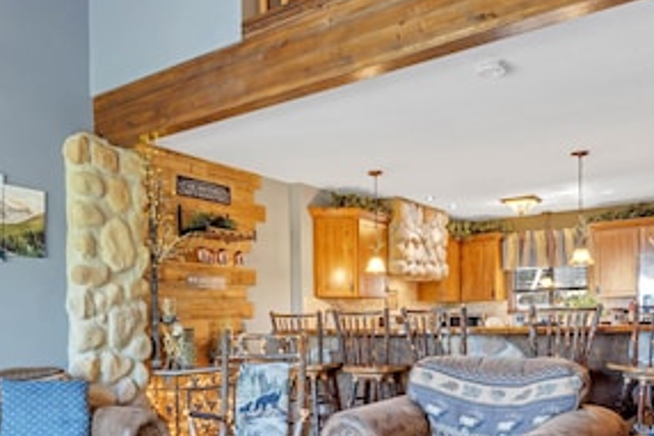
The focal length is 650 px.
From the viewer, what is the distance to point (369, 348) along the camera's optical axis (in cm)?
466

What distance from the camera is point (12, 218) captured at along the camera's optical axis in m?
3.71

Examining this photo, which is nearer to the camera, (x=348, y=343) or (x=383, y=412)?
(x=383, y=412)

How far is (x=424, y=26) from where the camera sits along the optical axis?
10.2 ft

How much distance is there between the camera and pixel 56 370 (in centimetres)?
365

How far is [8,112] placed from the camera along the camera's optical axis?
150 inches

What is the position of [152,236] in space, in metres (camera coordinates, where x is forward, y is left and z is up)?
(4.56, 1.26, -0.15)

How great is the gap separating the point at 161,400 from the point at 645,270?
5348 millimetres

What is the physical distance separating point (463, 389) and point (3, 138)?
294 centimetres

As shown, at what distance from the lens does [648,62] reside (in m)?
3.80

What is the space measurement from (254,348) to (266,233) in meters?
1.38

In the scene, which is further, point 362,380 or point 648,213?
point 648,213

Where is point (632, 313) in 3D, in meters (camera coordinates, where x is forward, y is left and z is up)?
(4.63, -2.07, -0.69)

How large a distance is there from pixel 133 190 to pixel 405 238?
366 centimetres

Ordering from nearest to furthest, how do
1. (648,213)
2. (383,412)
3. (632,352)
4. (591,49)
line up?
(383,412)
(591,49)
(632,352)
(648,213)

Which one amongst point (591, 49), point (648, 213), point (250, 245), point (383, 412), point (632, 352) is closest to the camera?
point (383, 412)

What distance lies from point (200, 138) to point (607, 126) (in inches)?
114

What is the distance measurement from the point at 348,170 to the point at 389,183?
2.61ft

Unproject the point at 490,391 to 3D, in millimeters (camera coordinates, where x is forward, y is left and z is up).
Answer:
(3183, -790, -865)

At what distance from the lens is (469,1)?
2989 mm

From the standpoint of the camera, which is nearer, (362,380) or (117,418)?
(117,418)

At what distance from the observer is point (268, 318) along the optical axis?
5.90 m

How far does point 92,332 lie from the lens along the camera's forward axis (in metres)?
3.95
